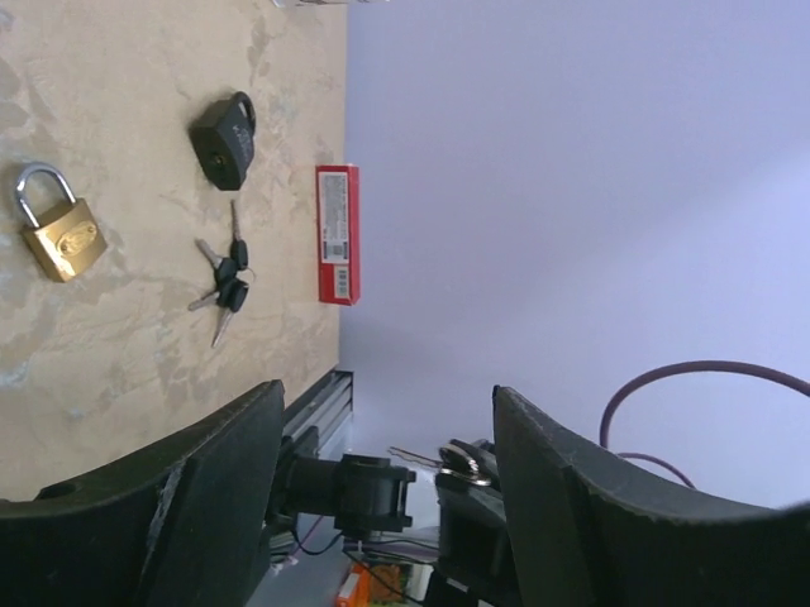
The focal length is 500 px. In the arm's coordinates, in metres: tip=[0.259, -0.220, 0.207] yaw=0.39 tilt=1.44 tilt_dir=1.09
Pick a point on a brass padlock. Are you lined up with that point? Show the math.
Brass padlock: at (66, 240)
Going straight down, the gripper lands: left of the image
Offset right in the image: about 0.084 m
Offset up in the image: about 0.041 m
Image right, in the arm's axes = (cos(yaw), sin(yaw)) = (cos(0.39), sin(0.39)) = (0.925, 0.380)
Image up, in the arm's axes = (-sin(yaw), cos(yaw)) = (-0.380, 0.925)
Move = offset right * image right + offset up * image up = 0.084 * (0.925, 0.380) + 0.041 * (-0.380, 0.925) = (0.062, 0.070) m
New position = tip + move = (0.259, -0.220) + (0.062, 0.070) = (0.321, -0.150) m
Length of the move = sqrt(0.062^2 + 0.070^2) = 0.094 m
Lined up (within 0.02 m)? 0.094 >= 0.02, so no
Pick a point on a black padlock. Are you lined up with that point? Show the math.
Black padlock: at (223, 132)
Going straight down, the gripper lands: left of the image
Offset right in the image: about 0.216 m
Offset up in the image: about 0.120 m
Image right, in the arm's axes = (cos(yaw), sin(yaw)) = (cos(0.39), sin(0.39)) = (0.925, 0.380)
Image up, in the arm's axes = (-sin(yaw), cos(yaw)) = (-0.380, 0.925)
Move = offset right * image right + offset up * image up = 0.216 * (0.925, 0.380) + 0.120 * (-0.380, 0.925) = (0.154, 0.193) m
New position = tip + move = (0.259, -0.220) + (0.154, 0.193) = (0.413, -0.027) m
Length of the move = sqrt(0.154^2 + 0.193^2) = 0.247 m
Lined up (within 0.02 m)? 0.247 >= 0.02, so no
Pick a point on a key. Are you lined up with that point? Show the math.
Key: at (237, 245)
Going straight down, the gripper lands: left of the image
Offset right in the image: about 0.276 m
Offset up in the image: about 0.034 m
Image right, in the arm's axes = (cos(yaw), sin(yaw)) = (cos(0.39), sin(0.39)) = (0.925, 0.380)
Image up, in the arm's axes = (-sin(yaw), cos(yaw)) = (-0.380, 0.925)
Move = offset right * image right + offset up * image up = 0.276 * (0.925, 0.380) + 0.034 * (-0.380, 0.925) = (0.242, 0.136) m
New position = tip + move = (0.259, -0.220) + (0.242, 0.136) = (0.501, -0.084) m
Length of the move = sqrt(0.242^2 + 0.136^2) = 0.278 m
Lined up (within 0.02 m)? 0.278 >= 0.02, so no
